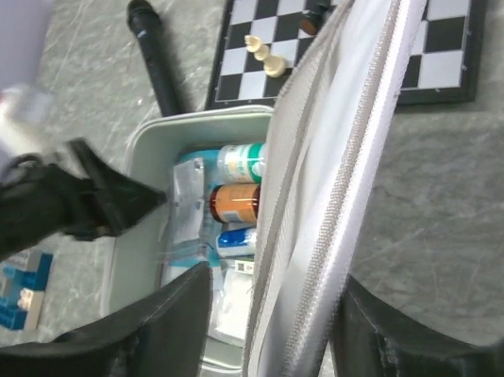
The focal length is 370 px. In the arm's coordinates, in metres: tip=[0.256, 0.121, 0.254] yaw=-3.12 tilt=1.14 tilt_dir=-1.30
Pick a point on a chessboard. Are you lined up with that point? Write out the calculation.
Chessboard: pixel (442, 70)
Where the gripper would land if lowered vertically: (400, 287)
Error right in the picture ≈ 0.057 m
Error up in the picture ≈ 0.202 m
Picture right, in the arm's axes = (cos(yaw), sin(yaw)) = (cos(-3.12), sin(-3.12)) = (-1.000, -0.022)
Picture up, in the arm's axes = (-sin(yaw), cos(yaw)) = (0.022, -1.000)
Move = error right × picture right + error up × picture up = 0.057 × (-1.000, -0.022) + 0.202 × (0.022, -1.000) = (-0.053, -0.203) m
Target = tip + move = (0.256, 0.121) + (-0.053, -0.203) = (0.203, -0.082) m
Length of the move = √((-0.053)² + (-0.203)²) = 0.210 m
Lined up (within 0.02 m)? 0.210 ≥ 0.02, so no
